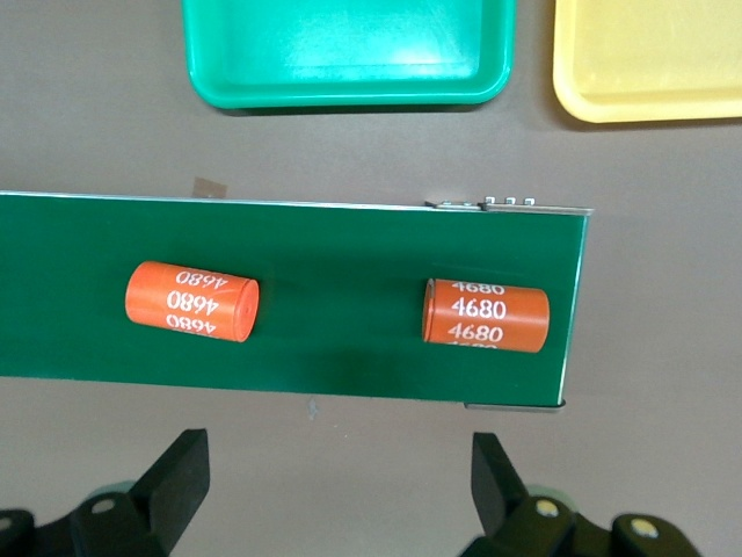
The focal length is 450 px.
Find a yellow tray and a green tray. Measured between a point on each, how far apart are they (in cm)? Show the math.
Yellow tray: pixel (634, 60), depth ≈ 35.5 cm
Green tray: pixel (341, 272), depth ≈ 33.4 cm
Gap across the image ≈ 28.7 cm
Depth gap = 35.5 − 33.4 = 2.1 cm
Distance = √(gap across the image² + depth gap²) = √(28.7² + 2.1²) = 28.8 cm
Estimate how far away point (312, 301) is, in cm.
34.1
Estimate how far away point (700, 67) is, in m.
0.353
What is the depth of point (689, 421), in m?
0.426
